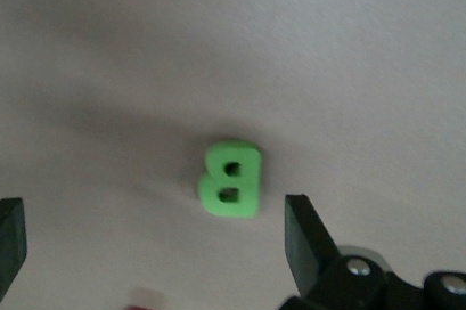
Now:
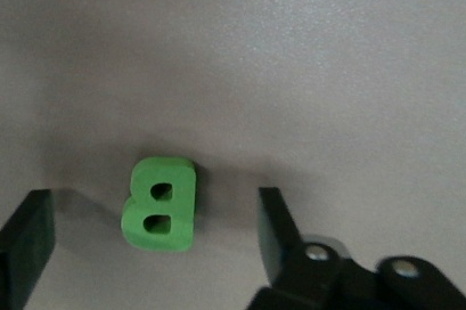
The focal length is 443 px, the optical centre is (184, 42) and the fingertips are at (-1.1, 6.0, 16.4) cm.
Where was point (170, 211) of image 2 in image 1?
[239, 185]
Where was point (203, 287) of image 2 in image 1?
[266, 247]
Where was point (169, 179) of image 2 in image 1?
[238, 159]
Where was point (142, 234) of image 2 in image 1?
[216, 202]
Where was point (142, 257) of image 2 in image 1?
[216, 220]
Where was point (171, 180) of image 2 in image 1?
[239, 160]
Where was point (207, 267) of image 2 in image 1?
[273, 229]
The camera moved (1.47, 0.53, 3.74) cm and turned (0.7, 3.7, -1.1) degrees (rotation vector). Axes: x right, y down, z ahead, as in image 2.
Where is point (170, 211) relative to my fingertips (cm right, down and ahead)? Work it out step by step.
In image 1: (239, 185)
Lens distortion: small
Without the rotation = (239, 185) rotated by (-0.7, -3.7, 1.1) degrees = (208, 191)
Disparity in x = 208 − 170 = 38 px
Pixels from centre = 208 − 184 = 24 px
Depth = (focal length × move right − pixels from centre × move ahead) / disparity = (443 × 1.47 − 24 × 3.74) / 38 = (651.21 − 89.76) / 38 = 561.45 / 38 = 14.8 cm
Right of the camera = (x − centre x) × depth / focal length = (170 − 184) × 14.8 / 443 = -0.5 cm
Down from the camera = (y − centre y) × depth / focal length = (211 − 42) × 14.8 / 443 = 5.6 cm
From the fingertips = (right, down, depth) − fingertips = (-0.5, 5.6, 14.8) − (-1.1, 6.0, 16.4) = (0.6, -0.4, -1.6) cm
Is that point where the fingertips would close? yes
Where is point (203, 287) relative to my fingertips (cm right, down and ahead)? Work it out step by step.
In image 1: (266, 247)
Lens distortion: small
Without the rotation = (266, 247) rotated by (-0.7, -3.7, 1.1) degrees = (233, 253)
Disparity in y = 253 − 287 = -34 px
Pixels from centre = 253 − 42 = 211 px
Depth = (focal length × move down − pixels from centre × move ahead) / disparity = (443 × 0.53 − 211 × 3.74) / (-34) = (234.79 − 789.14) / (-34) = -554.35 / (-34) = 16.3 cm
Right of the camera = (x − centre x) × depth / focal length = (203 − 184) × 16.3 / 443 = 0.7 cm
Down from the camera = (y − centre y) × depth / focal length = (287 − 42) × 16.3 / 443 = 9.0 cm
From the fingertips = (right, down, depth) − fingertips = (0.7, 9.0, 16.3) − (-1.1, 6.0, 16.4) = (1.8, 3.0, -0.1) cm
Is that point where the fingertips would close? no
